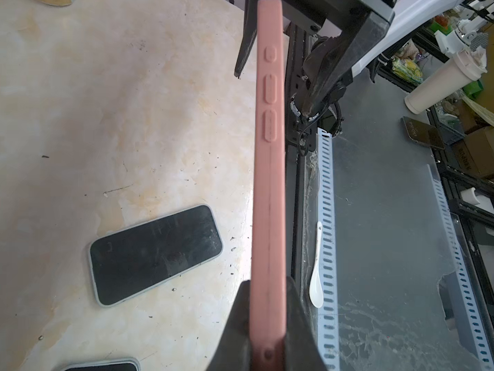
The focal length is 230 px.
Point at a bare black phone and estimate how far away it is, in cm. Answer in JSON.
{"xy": [146, 254], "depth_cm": 28.6}
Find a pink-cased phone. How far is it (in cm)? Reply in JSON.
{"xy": [268, 248], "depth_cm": 7.2}
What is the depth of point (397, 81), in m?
0.82
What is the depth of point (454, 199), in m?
0.61
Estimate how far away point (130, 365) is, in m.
0.24
